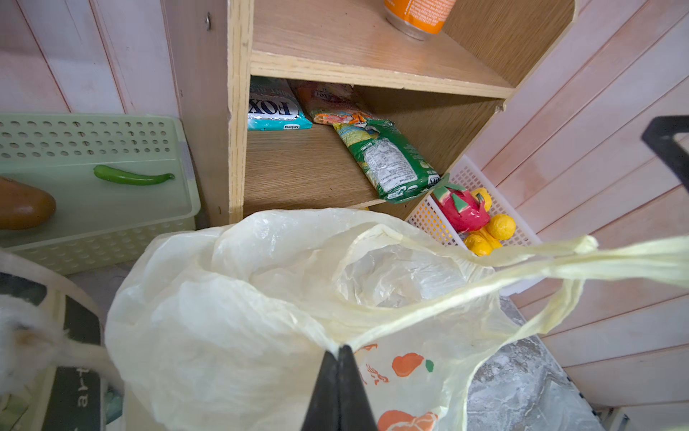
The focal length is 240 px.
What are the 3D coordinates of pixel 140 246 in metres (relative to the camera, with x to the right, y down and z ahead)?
(-0.266, 0.030, 0.324)

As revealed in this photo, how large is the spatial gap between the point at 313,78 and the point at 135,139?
42.1 centimetres

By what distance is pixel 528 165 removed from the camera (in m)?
0.551

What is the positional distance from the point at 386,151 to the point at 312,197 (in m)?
0.121

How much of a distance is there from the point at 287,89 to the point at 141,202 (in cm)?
29.1

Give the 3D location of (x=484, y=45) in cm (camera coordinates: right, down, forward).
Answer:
(17.9, -20.1, 29.2)

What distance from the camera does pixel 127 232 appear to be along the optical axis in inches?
11.54

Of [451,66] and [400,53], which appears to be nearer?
[400,53]

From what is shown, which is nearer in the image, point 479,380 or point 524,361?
point 479,380

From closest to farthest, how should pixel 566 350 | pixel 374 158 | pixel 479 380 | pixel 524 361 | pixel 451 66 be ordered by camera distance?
pixel 451 66
pixel 374 158
pixel 479 380
pixel 524 361
pixel 566 350

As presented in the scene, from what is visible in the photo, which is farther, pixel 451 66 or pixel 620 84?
pixel 620 84

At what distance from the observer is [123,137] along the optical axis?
395mm

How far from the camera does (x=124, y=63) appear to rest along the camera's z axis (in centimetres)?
35.0

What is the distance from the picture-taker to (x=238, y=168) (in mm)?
169

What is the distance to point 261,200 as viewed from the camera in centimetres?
25.9

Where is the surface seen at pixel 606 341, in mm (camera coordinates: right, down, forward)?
(546, 224, 484)

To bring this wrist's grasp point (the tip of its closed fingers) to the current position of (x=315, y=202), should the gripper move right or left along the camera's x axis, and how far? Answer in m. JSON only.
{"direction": "left", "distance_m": 0.025}

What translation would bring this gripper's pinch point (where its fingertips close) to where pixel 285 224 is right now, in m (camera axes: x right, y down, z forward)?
(-0.037, -0.049, 0.081)

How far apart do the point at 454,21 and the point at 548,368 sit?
0.610 m

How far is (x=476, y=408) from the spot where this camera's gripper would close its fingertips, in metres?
0.434

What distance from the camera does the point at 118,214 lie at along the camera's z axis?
0.368 meters

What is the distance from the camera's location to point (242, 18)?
0.106m

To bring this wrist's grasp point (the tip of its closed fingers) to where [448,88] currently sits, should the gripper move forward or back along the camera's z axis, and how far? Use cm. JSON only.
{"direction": "forward", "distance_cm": 12.1}

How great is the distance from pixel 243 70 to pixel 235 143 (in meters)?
0.043

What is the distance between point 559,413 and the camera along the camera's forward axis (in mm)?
432

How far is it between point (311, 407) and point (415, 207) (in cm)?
39.4

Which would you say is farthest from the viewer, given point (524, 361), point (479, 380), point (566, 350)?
point (566, 350)
